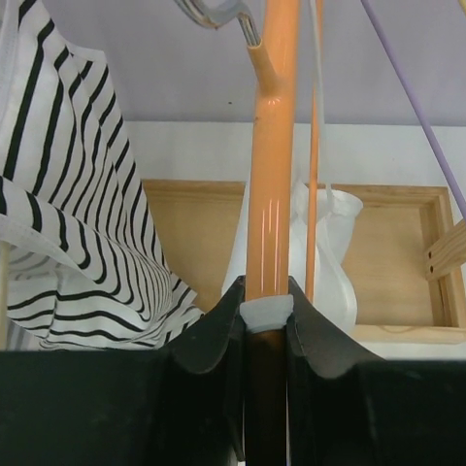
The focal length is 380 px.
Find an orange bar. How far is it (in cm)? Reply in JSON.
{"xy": [273, 131], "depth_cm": 10.8}
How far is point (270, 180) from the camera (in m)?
0.106
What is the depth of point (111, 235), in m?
0.352
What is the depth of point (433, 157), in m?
0.681
